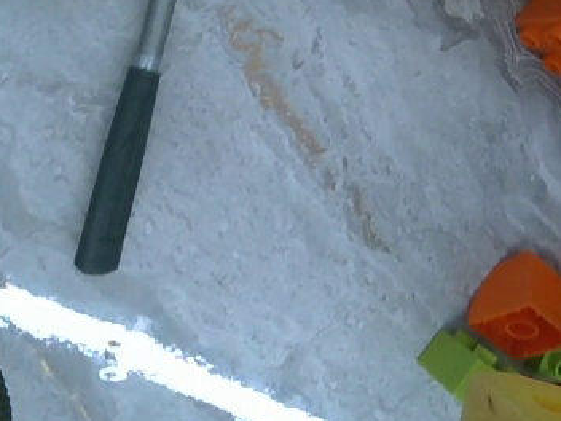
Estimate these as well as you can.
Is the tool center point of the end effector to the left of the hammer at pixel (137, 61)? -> no
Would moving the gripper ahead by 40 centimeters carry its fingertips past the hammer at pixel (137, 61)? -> yes
